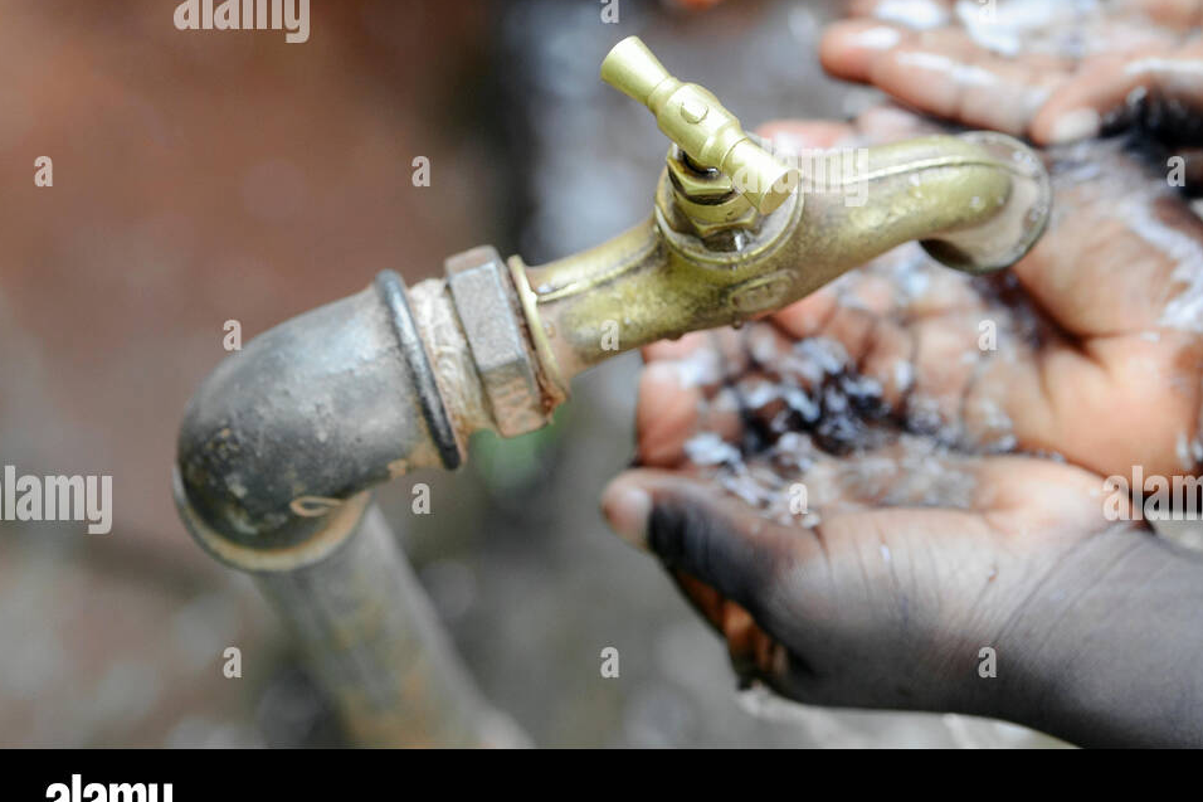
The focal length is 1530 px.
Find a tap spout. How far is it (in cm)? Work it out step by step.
Pixel: (794, 241)
Edges: (539, 315), (1045, 173)
Apparent size = sqrt((1045 - 539)**2 + (315 - 173)**2) = 526 px
True size ~ 8.5 cm
Depth = focal length * true size / apparent size = 1530 * 8.5 / 526 = 24.7 cm
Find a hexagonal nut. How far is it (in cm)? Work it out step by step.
Pixel: (495, 338)
Edges: (468, 251), (524, 432)
Apparent size = sqrt((524 - 468)**2 + (432 - 251)**2) = 189 px
True size ~ 2.9 cm
Depth = focal length * true size / apparent size = 1530 * 2.9 / 189 = 23.5 cm
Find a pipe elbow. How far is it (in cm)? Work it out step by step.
Pixel: (310, 429)
Edges: (199, 540), (418, 288)
Apparent size = sqrt((418 - 199)**2 + (540 - 288)**2) = 334 px
True size ~ 5.1 cm
Depth = focal length * true size / apparent size = 1530 * 5.1 / 334 = 23.4 cm
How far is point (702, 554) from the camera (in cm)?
28.1
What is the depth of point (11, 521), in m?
0.359
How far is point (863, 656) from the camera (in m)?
0.267
